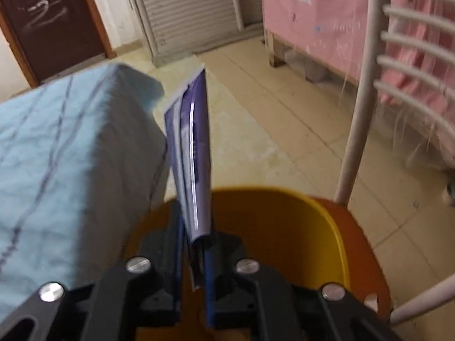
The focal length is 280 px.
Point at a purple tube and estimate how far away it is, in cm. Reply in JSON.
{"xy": [186, 116], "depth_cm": 12.7}
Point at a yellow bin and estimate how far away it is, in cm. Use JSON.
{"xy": [284, 230], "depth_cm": 30.6}
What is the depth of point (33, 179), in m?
0.201
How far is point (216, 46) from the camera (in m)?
2.098
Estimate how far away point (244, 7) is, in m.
2.011
